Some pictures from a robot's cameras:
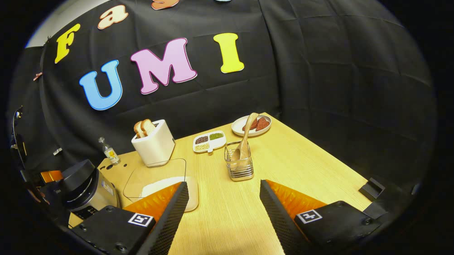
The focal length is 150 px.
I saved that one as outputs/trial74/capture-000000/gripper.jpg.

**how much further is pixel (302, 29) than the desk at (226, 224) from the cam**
roughly 37.1 cm

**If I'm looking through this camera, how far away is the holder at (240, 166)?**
roughly 41.1 cm

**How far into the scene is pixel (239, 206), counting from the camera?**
roughly 33.7 cm

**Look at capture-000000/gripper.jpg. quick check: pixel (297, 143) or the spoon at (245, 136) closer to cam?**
the spoon at (245, 136)

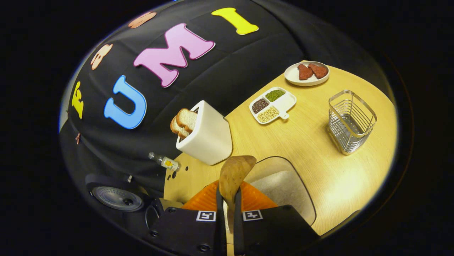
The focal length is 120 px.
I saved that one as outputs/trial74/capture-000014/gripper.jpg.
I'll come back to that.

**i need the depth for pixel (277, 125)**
roughly 33.0 cm

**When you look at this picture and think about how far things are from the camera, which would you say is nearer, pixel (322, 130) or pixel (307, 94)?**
pixel (322, 130)

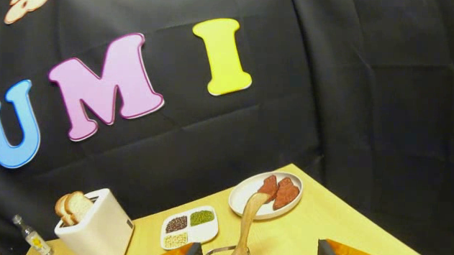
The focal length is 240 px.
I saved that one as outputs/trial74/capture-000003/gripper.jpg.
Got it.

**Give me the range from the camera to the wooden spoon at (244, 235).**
roughly 31.4 cm

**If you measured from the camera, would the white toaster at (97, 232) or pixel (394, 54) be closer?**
the white toaster at (97, 232)

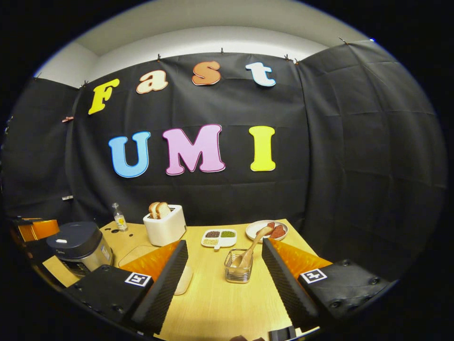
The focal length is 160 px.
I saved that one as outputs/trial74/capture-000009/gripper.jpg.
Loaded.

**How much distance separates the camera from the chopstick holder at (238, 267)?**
roughly 35.2 cm

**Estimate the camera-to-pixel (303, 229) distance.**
roughly 100.4 cm

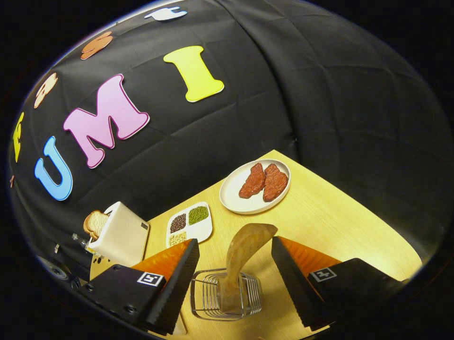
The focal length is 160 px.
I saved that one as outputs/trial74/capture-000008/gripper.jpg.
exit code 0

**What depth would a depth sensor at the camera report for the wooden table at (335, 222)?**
roughly 22.3 cm

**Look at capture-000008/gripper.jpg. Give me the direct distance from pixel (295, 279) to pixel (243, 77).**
roughly 74.5 cm

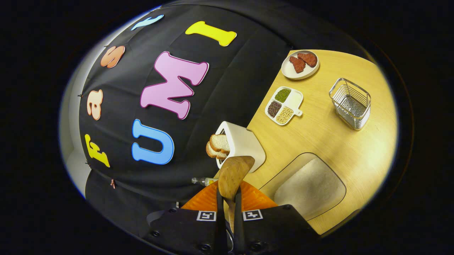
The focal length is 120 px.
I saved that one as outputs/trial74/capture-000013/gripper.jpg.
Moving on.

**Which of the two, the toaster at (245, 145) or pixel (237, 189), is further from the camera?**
the toaster at (245, 145)

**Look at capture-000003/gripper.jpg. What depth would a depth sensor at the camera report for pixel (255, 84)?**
roughly 86.5 cm

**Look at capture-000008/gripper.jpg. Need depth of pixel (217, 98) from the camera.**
roughly 56.2 cm

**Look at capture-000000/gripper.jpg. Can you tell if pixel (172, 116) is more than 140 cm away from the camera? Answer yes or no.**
no

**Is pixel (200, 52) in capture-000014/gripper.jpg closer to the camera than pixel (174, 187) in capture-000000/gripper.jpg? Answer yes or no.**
no

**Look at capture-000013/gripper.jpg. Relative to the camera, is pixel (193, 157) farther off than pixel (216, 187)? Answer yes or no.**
yes

